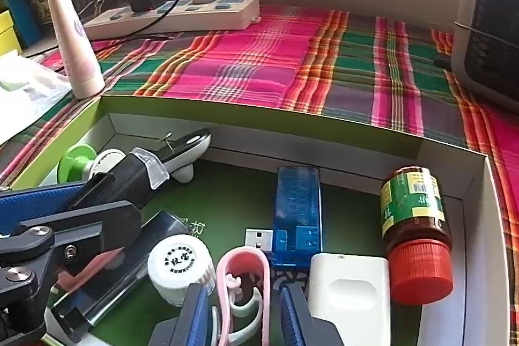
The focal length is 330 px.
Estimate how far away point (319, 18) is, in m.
0.365
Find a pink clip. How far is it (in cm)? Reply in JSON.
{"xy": [242, 261], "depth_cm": 13.3}
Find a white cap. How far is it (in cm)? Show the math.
Position in the image: (179, 261)
Endpoints: (151, 281), (209, 255)
Span in the image = sqrt((209 - 151)^2 + (281 - 255)^2) = 64 px
Physical span: about 2.6 cm
Distance = focal length * physical span / span in the image = 330 * 2.6 / 64 = 13.4 cm
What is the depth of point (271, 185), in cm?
18.0
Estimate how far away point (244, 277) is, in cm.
13.3
